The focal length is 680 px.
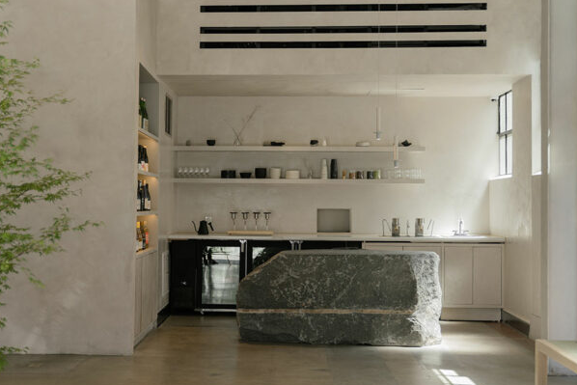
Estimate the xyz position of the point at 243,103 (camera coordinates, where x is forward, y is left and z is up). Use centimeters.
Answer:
(878, 58, 114)

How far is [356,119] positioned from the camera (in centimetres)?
883

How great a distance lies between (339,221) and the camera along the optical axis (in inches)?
351

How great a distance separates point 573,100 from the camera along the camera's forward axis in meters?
5.52

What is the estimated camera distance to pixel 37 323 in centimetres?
594

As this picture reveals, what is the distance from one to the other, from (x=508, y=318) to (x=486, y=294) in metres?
0.35

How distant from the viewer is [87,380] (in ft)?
16.7

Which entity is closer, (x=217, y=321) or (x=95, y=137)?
(x=95, y=137)

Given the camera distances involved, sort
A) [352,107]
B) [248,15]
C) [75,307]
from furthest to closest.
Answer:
[352,107], [248,15], [75,307]

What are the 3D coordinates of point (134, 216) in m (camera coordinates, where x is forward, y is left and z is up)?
(6.02, 1.37, -0.21)

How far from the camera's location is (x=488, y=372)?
555 cm

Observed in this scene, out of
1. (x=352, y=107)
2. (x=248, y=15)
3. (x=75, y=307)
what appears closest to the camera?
(x=75, y=307)

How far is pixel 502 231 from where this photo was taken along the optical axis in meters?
8.17

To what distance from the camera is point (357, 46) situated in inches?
289

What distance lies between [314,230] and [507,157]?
2.53 meters

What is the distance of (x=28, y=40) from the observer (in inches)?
236

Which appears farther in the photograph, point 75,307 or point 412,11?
point 412,11

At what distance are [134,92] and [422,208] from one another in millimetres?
4289

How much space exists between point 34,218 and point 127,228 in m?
0.84

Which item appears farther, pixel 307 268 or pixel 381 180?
pixel 381 180

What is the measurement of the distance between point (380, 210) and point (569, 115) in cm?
359

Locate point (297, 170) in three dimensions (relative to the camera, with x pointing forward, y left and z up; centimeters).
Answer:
(877, -12, 28)

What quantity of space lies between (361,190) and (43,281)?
4.32m
